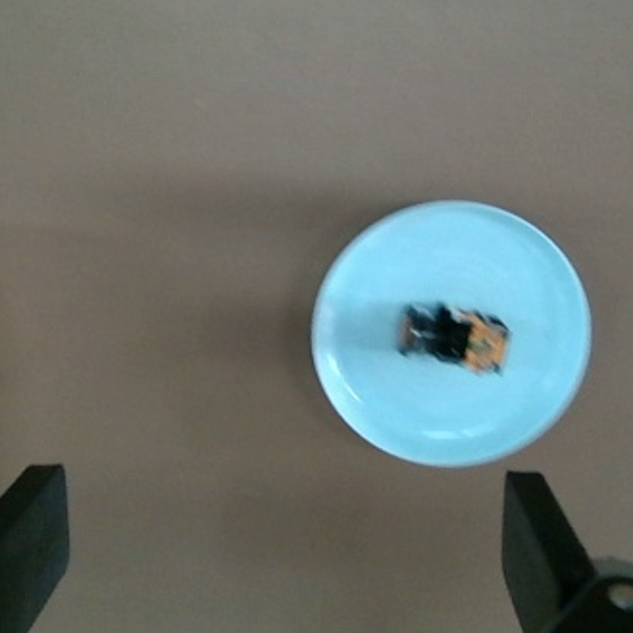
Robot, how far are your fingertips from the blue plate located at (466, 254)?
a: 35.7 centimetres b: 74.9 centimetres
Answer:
a
